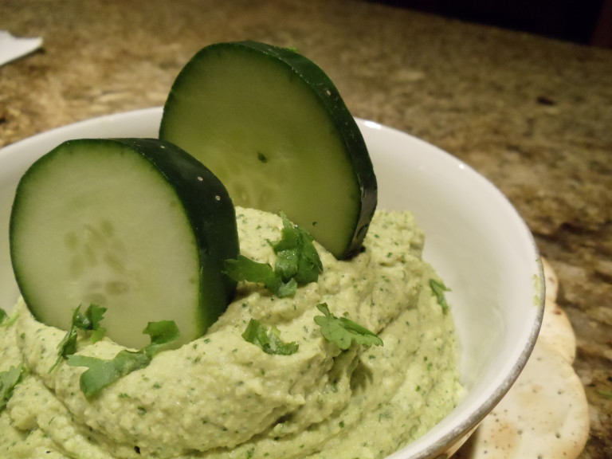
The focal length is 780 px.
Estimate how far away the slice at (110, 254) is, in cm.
17.0
